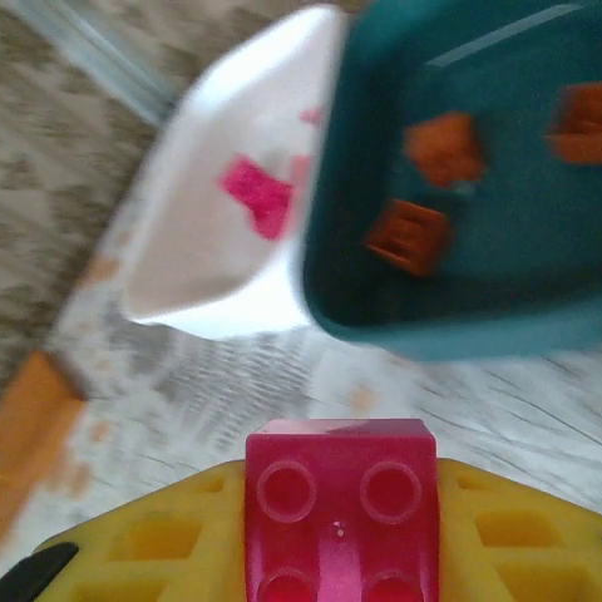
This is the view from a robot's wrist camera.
<question>Is the orange-red lego @ (411, 235) too wide for the fingers, given they open to 2 centimetres?
[a] Yes [b] No</question>
<answer>a</answer>
<question>Right or left: which way would the orange-red lego @ (411, 235) need to move to be horizontally centred in the frame?
[a] left [b] right</question>
<answer>a</answer>
<question>Toward the magenta pink plastic block @ (343, 511): must the dark teal tray @ (562, 253) shift left or right in the frame?
[a] right [b] left</question>
<answer>b</answer>
<question>Looking at the picture, is the orange-red lego @ (411, 235) down or up from the magenta pink plastic block @ (343, 511)? Just say which.
[a] up [b] down</question>
<answer>a</answer>
<question>quick depth q: does the magenta pink plastic block @ (343, 511) need to go farther from the cam or closer to the cam to get to the orange-red lego @ (411, 235)?
[a] farther [b] closer</question>
<answer>a</answer>
<question>On screen, is the magenta pink plastic block @ (343, 511) positioned down or up compared with the dark teal tray @ (562, 253)?
[a] up [b] down</question>
<answer>b</answer>
<question>Depth from the camera, the magenta pink plastic block @ (343, 511) as reference: is the dark teal tray @ (562, 253) farther or closer?
[a] farther [b] closer</question>
<answer>a</answer>
